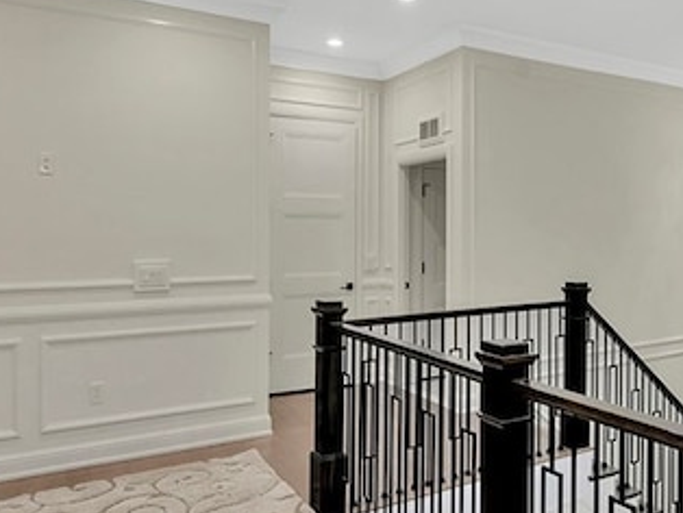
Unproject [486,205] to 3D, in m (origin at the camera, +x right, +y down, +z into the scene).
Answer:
(1.09, -0.38, 4.95)

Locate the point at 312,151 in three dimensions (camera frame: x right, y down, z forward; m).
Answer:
(-0.22, -0.90, 5.91)

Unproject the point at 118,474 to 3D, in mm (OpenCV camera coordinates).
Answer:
(-1213, 1227, 4114)

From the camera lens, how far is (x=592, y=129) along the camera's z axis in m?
5.40

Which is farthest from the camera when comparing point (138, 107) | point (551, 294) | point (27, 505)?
point (551, 294)

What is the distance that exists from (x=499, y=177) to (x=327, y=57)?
6.19 ft

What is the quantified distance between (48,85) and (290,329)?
2608 mm

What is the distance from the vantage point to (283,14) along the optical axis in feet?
15.8

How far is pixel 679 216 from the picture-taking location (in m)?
5.83

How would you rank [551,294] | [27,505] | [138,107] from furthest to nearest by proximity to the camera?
[551,294]
[138,107]
[27,505]

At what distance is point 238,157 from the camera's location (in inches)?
183

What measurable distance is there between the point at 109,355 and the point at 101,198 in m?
0.94

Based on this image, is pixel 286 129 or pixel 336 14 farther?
pixel 286 129

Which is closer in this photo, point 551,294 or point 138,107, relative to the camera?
point 138,107

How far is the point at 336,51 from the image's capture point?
18.7 ft

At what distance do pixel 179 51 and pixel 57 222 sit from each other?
1.27 m

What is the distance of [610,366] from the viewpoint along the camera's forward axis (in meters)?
4.83

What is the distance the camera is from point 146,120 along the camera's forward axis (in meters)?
4.43

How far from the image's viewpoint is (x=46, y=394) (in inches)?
168

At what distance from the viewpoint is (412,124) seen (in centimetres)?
563

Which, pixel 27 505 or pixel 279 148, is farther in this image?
pixel 279 148

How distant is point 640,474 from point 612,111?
2.96 meters

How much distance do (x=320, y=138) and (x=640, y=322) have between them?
323cm
